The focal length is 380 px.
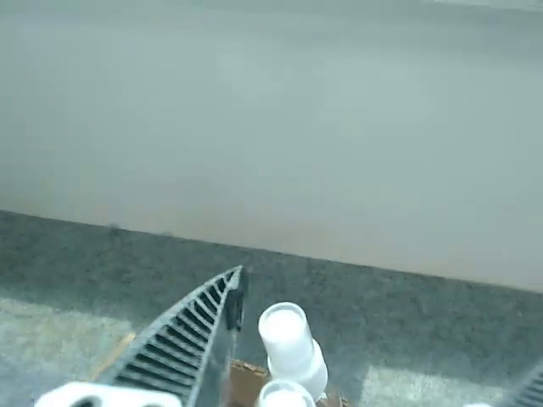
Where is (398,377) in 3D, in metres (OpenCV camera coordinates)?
(0.085, 0.127, 0.279)

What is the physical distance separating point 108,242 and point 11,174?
0.128 m

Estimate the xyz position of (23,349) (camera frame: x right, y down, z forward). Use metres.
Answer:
(-0.193, 0.110, 0.286)

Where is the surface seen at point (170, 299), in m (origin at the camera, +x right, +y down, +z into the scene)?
(-0.096, 0.083, 0.332)

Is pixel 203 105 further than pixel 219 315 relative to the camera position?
Yes

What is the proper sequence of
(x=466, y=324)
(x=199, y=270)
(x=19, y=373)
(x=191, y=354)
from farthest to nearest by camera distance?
(x=199, y=270)
(x=466, y=324)
(x=19, y=373)
(x=191, y=354)

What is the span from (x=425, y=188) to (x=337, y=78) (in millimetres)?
119

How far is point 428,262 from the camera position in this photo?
36.3 cm

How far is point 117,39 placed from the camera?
0.309 meters

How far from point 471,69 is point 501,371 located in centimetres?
22.3

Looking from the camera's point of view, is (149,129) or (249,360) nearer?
(249,360)

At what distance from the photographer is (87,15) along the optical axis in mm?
303

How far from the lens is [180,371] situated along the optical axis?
8.3cm

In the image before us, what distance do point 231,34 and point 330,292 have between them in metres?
0.231

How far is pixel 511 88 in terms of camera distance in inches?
10.79

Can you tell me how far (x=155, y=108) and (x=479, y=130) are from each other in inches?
10.44

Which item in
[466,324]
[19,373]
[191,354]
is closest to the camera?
[191,354]

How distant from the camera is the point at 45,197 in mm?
409

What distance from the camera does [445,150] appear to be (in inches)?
12.02

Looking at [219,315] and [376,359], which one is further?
[376,359]

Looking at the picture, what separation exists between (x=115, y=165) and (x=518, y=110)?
1.143ft

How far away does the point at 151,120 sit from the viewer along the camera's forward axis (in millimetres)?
340

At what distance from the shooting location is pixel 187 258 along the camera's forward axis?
1.237ft
